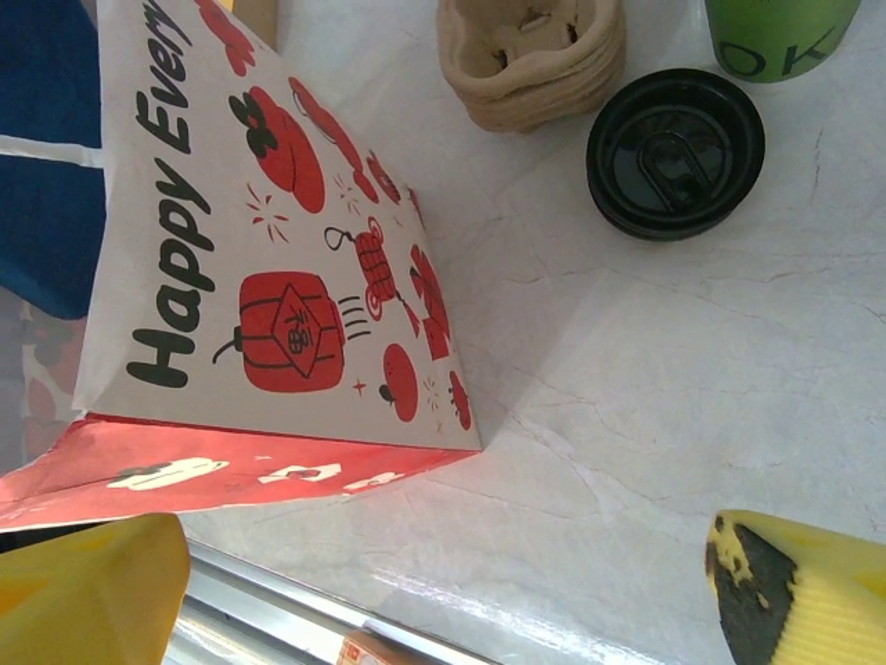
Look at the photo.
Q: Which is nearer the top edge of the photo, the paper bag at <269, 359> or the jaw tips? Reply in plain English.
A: The paper bag at <269, 359> is closer to the top edge than the jaw tips.
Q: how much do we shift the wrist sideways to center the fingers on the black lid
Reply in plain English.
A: Measured sideways from the fingers, the position of the black lid is 13.7 centimeters to the right.
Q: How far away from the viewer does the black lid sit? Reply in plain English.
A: Along the camera's viewing axis, the black lid is 31.1 centimeters out.
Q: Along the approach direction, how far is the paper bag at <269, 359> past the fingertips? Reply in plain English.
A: The fingertips would draw level with the paper bag at <269, 359> after a forward move of 8.7 centimeters.
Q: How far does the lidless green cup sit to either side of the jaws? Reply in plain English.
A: Measured sideways from the fingers, the position of the lidless green cup is 16.5 centimeters to the right.
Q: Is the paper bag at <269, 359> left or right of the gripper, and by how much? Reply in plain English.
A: I need to move sideways to line up with the paper bag at <269, 359>, and the move is 5.6 centimeters to the left.
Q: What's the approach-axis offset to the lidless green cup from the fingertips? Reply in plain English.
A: Along the tool axis, the lidless green cup sits beyond the tool tip by 24.3 centimeters.
